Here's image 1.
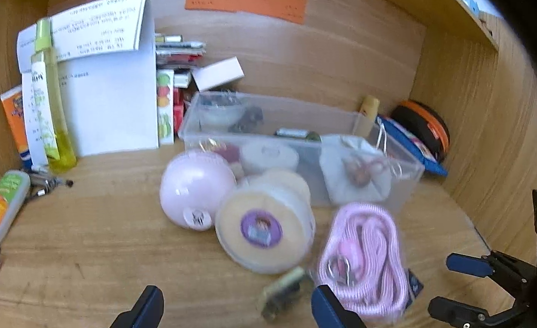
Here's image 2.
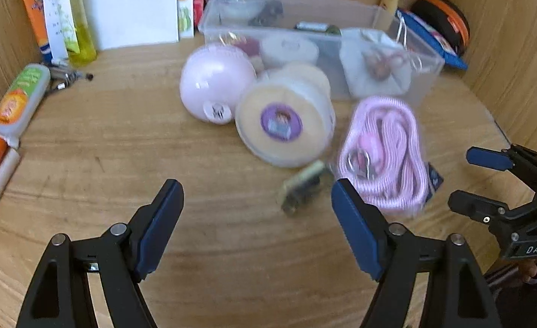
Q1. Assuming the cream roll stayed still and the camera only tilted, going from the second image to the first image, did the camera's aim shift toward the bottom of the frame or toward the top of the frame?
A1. toward the top of the frame

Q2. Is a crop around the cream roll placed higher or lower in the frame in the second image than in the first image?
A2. higher

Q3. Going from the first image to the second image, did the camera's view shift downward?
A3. yes

